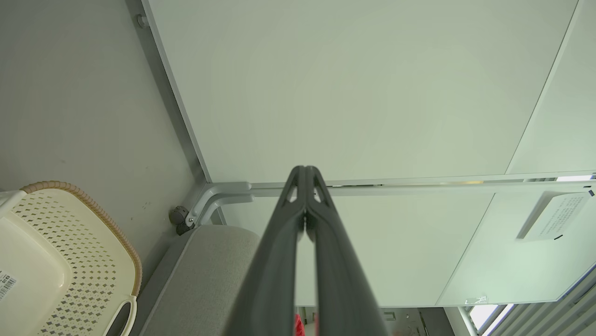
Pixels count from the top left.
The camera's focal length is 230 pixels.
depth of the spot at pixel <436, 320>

157.4 inches

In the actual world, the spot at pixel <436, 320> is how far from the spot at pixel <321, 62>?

206.0 inches

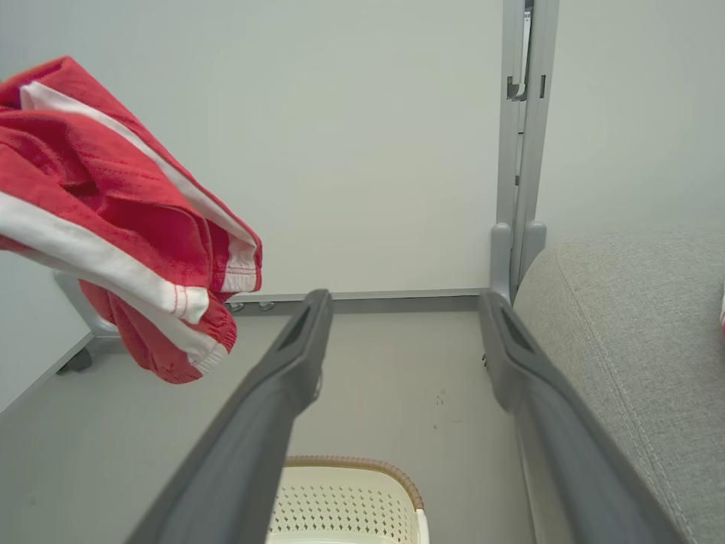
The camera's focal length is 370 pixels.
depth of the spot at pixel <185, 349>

8.9 inches

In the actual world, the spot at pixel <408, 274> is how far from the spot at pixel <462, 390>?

10.9 inches

